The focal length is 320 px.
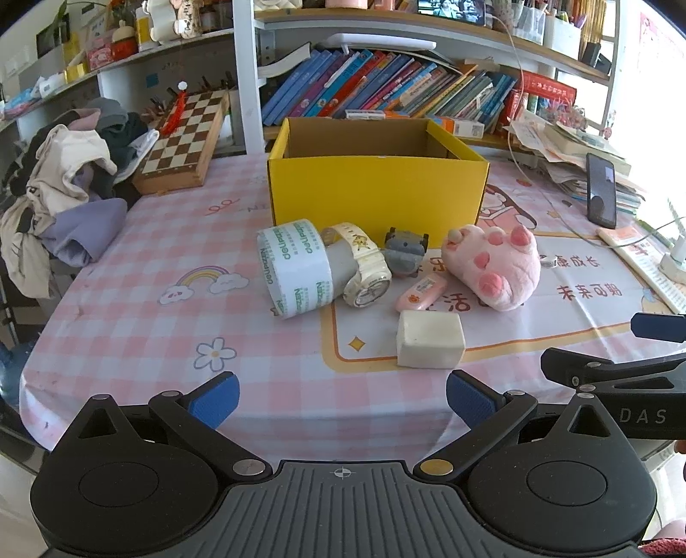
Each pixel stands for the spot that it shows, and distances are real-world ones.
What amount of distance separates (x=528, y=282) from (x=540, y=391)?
10.3cm

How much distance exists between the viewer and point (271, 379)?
25.4 centimetres

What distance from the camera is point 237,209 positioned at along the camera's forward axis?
1.521 ft

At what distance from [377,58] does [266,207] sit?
480 millimetres

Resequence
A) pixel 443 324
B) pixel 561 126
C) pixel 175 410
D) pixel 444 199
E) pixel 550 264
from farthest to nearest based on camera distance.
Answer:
1. pixel 561 126
2. pixel 550 264
3. pixel 444 199
4. pixel 443 324
5. pixel 175 410

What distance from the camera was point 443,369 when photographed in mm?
261

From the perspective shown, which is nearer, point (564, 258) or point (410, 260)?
point (410, 260)

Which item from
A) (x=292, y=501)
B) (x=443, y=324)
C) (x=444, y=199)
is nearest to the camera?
(x=292, y=501)

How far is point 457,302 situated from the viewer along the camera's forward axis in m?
0.321

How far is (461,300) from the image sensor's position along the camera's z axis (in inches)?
12.69

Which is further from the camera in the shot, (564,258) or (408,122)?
(408,122)

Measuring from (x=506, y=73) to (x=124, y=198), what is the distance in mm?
974

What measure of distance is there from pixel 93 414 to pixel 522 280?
0.319m

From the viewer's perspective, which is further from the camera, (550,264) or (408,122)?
(408,122)

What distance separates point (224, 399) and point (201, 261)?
292 mm

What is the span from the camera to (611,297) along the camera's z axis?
0.329 m

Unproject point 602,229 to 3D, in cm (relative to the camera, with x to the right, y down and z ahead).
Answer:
(47.3, -12.2, 43.6)

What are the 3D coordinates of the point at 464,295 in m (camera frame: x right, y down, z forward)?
(0.130, 0.000, 0.328)

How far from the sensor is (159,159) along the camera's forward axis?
506mm

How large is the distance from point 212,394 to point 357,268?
7.30 inches

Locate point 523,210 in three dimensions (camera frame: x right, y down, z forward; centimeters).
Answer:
(31.7, -15.2, 48.9)

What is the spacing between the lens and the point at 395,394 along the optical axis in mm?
245

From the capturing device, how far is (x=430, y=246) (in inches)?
15.12
